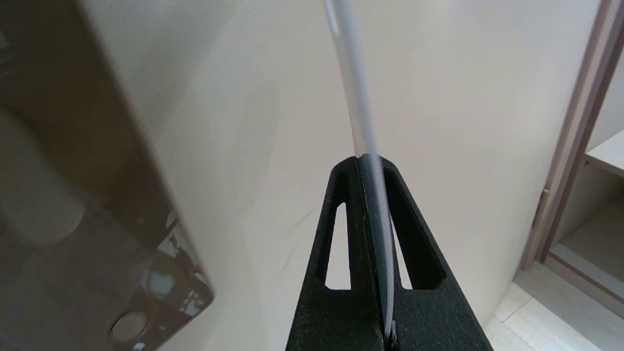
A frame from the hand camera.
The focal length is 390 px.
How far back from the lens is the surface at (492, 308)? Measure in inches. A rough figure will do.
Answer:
about 38in
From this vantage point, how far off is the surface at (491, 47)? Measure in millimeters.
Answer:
about 423mm
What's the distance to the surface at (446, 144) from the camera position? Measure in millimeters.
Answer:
about 432mm
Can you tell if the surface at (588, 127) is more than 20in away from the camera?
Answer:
yes
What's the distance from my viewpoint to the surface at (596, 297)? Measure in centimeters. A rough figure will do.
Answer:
about 100cm
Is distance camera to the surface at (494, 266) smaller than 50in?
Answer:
yes
